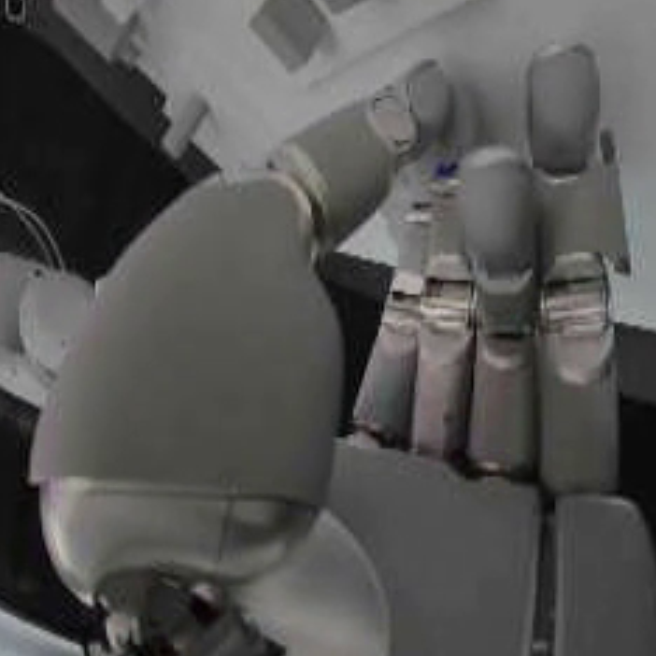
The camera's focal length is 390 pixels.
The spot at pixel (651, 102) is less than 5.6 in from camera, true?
Yes
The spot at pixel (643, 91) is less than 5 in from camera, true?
Yes
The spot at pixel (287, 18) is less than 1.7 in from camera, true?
No
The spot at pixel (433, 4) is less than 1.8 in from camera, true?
No
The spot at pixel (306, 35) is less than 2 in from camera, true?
No
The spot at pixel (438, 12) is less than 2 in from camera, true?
No
